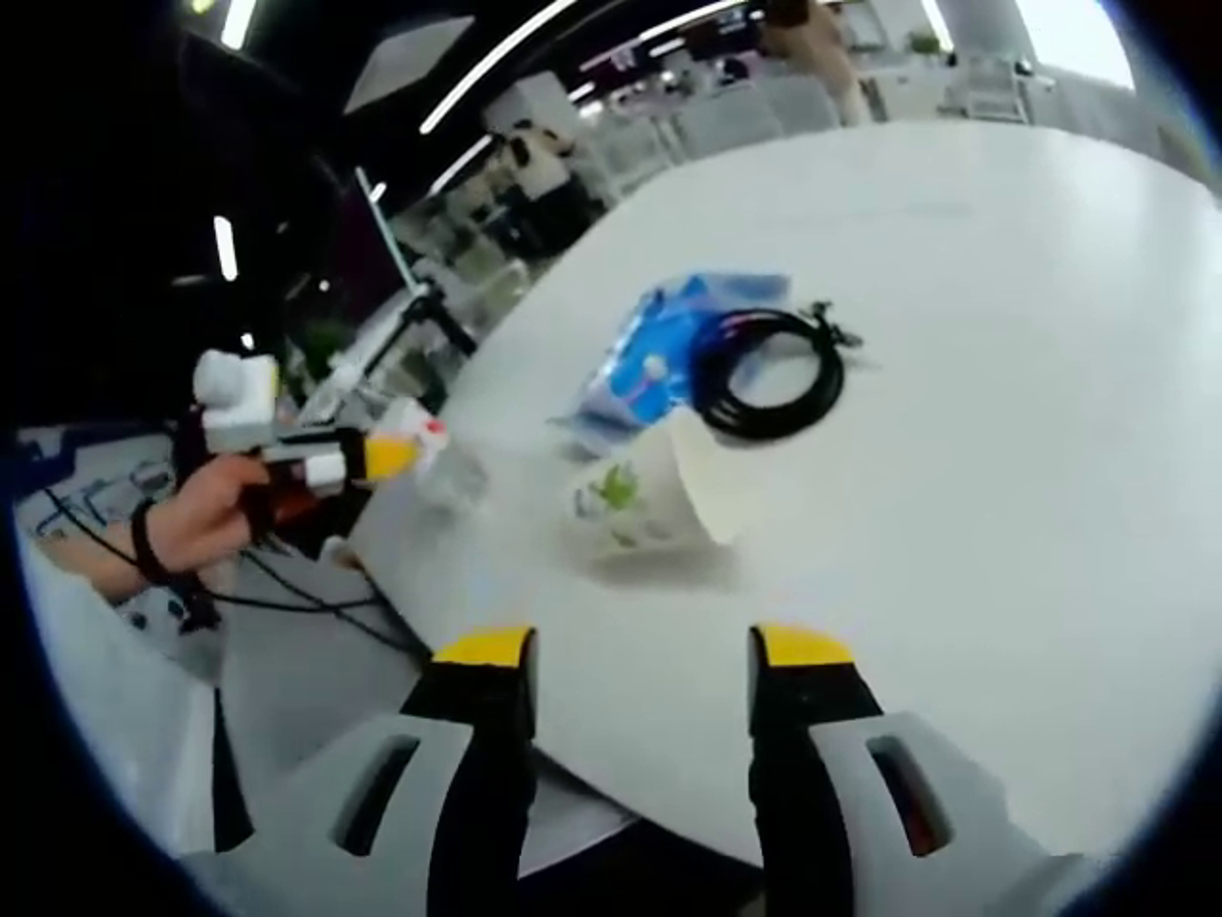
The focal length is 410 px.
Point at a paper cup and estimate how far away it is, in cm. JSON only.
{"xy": [663, 495], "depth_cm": 18.1}
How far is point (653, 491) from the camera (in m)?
0.18
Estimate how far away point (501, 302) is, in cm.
182.2
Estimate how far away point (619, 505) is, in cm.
19.4
